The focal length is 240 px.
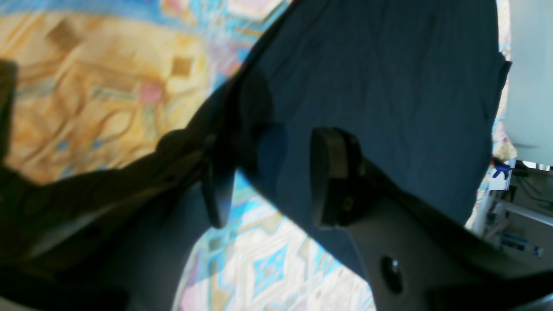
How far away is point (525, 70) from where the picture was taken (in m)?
0.641

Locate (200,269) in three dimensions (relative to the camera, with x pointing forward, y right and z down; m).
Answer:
(0.118, -0.041, 0.056)

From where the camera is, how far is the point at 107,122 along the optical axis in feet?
0.262

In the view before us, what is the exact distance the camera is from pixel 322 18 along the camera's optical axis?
0.137 meters

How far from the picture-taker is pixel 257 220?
0.137m

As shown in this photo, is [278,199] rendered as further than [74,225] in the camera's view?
Yes

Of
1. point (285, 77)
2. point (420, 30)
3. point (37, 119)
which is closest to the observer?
point (37, 119)

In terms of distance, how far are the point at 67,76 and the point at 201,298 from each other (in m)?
0.114

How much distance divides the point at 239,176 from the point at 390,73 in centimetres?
16.2

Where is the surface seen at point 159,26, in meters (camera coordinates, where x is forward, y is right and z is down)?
(0.083, -0.044, -0.047)

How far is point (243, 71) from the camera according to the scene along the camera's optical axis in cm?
10.8

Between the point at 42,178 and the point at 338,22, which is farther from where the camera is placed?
the point at 338,22

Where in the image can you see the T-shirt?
(380, 99)

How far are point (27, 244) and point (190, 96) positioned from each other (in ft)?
0.237

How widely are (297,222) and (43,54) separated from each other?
0.144 metres

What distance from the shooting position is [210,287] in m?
0.125

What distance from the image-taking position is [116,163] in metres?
0.083

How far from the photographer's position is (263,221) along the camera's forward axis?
0.460 ft
